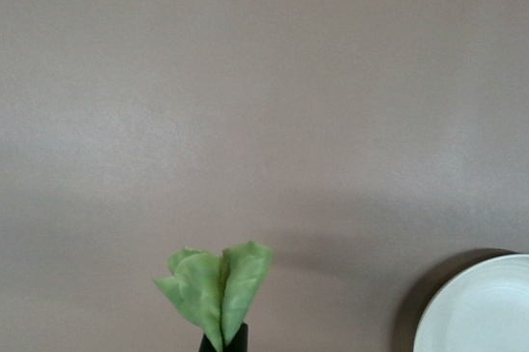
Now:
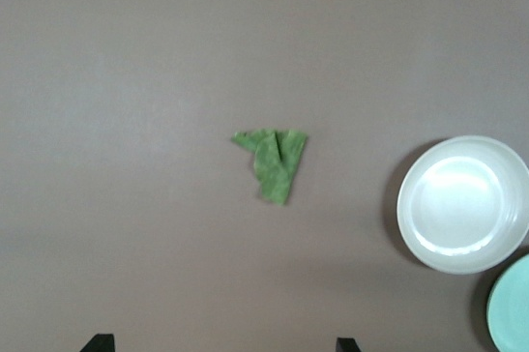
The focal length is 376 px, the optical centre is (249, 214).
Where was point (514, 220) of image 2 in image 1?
out of view
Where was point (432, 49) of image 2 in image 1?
[477, 123]
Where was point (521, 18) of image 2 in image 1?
out of view
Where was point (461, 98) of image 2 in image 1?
[514, 194]
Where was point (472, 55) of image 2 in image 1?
out of view
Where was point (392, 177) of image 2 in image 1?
[407, 297]
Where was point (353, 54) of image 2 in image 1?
[364, 122]
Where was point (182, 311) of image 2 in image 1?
out of view
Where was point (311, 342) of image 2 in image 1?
out of view
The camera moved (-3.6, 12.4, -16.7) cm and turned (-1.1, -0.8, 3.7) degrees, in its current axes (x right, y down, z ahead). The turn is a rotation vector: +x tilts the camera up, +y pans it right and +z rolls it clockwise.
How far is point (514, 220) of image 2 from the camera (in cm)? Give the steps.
Match in image 1: out of view, so can't triangulate
Depth by eye ~ 54.3 cm
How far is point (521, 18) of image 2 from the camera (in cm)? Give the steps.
Match in image 1: out of view, so can't triangulate
Depth by eye ~ 52.2 cm
